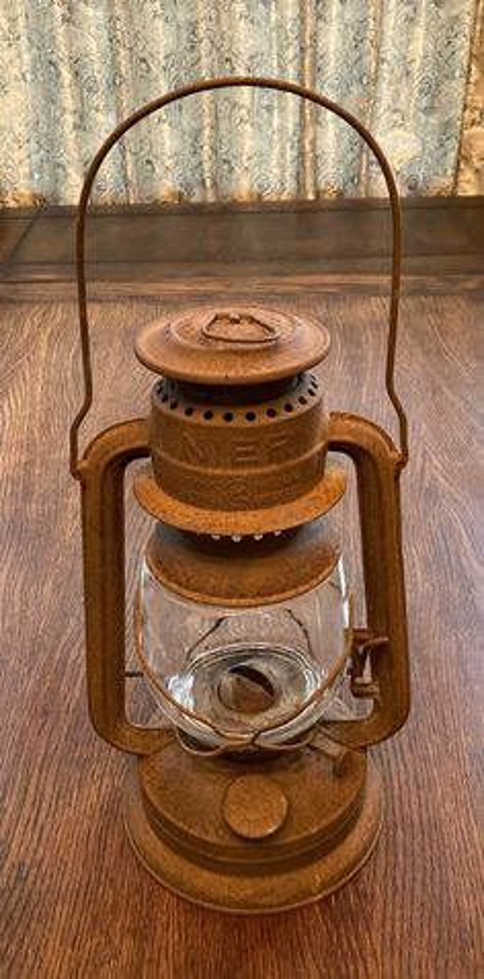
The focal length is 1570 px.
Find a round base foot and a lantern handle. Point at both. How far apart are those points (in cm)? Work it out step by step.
Round base foot: pixel (275, 848), depth ≈ 72.9 cm
Lantern handle: pixel (206, 89), depth ≈ 62.5 cm
Gap in the image plane ≈ 32.8 cm
Depth gap = 72.9 - 62.5 = 10.4 cm
Total distance = √(gap in the image plane² + depth gap²) = √(32.8² + 10.4²) = 34.4 cm
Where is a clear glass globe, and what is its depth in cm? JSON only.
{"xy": [243, 661], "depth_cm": 79.9}
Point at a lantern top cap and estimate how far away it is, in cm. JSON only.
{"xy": [232, 345], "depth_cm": 65.1}
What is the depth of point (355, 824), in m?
0.760
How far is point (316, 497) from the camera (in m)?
0.683
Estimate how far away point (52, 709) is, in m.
0.836
